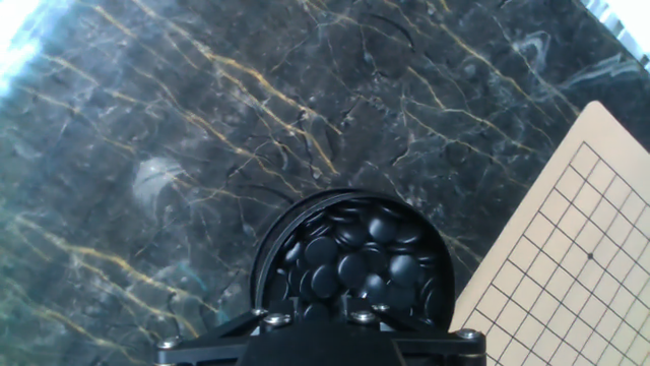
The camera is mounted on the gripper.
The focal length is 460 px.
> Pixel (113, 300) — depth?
Approx. 0.290 m.
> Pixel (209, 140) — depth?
Approx. 0.301 m.
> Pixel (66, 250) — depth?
Approx. 0.281 m.
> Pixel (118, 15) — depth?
Approx. 0.282 m.
